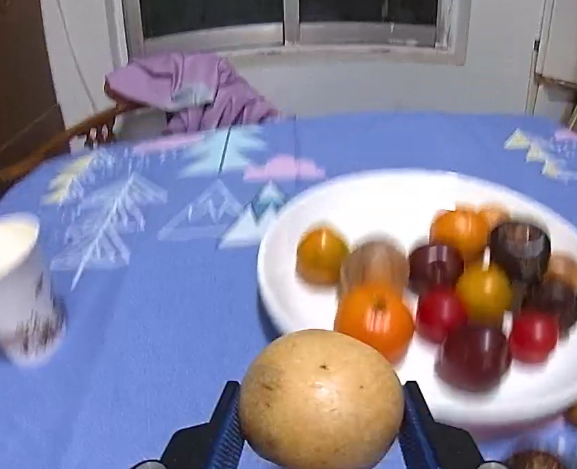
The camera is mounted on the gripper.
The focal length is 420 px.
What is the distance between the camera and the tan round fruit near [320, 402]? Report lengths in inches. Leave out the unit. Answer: 3.6
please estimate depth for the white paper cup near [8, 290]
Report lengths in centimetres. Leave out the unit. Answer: 21.8
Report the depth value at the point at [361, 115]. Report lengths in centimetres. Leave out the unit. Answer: 58.7
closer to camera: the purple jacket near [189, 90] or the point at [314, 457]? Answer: point at [314, 457]
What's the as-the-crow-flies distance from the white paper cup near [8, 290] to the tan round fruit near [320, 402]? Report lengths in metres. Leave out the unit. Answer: 0.220
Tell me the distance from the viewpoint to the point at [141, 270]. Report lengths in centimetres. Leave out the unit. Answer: 33.4
